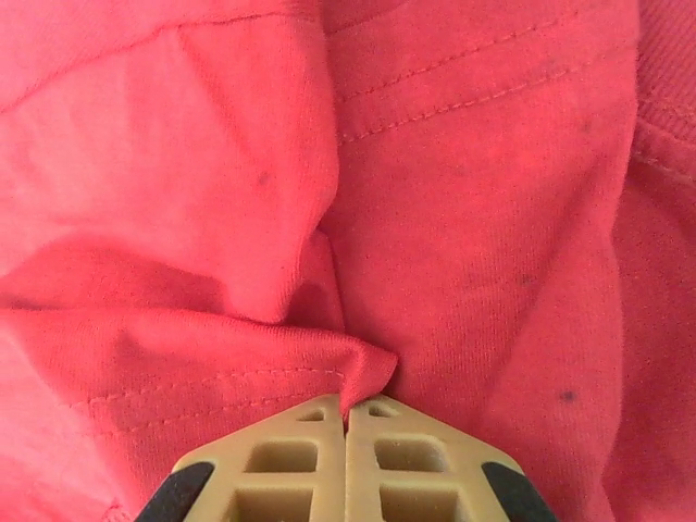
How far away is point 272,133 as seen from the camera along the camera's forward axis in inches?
2.78

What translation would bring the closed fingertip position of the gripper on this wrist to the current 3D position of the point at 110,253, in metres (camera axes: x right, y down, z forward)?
(-0.053, -0.035, 0.001)

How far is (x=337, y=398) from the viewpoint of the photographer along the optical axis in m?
0.086

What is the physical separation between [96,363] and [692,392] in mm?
114

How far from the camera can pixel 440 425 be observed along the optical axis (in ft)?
0.246

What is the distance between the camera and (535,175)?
7.0 cm

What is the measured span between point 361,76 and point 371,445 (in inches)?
2.49

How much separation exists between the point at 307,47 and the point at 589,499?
91 mm

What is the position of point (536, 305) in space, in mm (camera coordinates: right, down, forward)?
(34, 8, 76)

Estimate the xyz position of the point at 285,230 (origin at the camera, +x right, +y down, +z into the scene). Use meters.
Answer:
(-0.011, -0.005, 0.076)

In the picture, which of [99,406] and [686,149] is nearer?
[686,149]

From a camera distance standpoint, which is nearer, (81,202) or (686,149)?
(686,149)

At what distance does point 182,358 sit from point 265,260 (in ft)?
0.100

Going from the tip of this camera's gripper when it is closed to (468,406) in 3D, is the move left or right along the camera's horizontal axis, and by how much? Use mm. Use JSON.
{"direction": "right", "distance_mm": 23}

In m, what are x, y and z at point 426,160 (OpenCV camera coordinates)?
(0.015, -0.018, 0.077)

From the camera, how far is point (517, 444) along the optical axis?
3.06 inches

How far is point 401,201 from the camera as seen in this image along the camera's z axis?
8.1cm

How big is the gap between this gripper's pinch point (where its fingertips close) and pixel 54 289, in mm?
73

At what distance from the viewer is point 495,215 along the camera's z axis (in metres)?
0.074

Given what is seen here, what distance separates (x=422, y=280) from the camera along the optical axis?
8.1cm

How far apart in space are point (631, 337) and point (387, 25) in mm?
70

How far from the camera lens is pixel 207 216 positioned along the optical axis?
8.0cm
